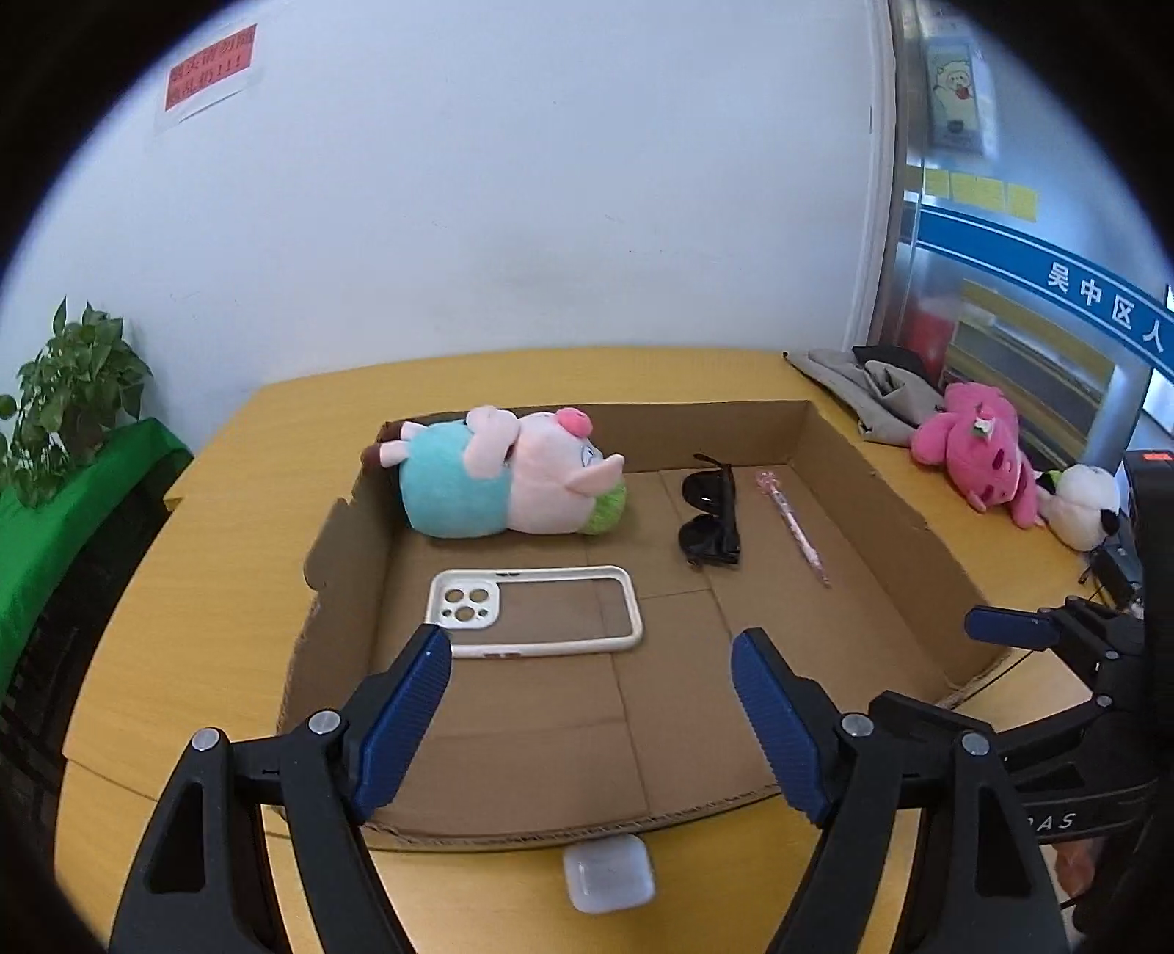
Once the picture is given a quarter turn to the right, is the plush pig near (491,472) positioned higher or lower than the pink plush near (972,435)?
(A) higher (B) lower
(A)

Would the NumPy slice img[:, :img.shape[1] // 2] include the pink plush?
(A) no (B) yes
(A)

